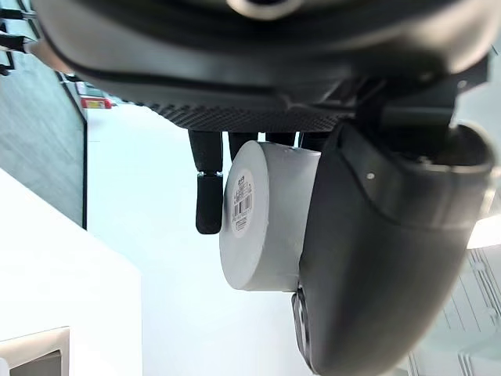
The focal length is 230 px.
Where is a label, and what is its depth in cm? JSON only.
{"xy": [243, 197], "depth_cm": 10.2}
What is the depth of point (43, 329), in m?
0.26
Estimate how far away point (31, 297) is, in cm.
24.2
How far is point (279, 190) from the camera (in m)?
0.08
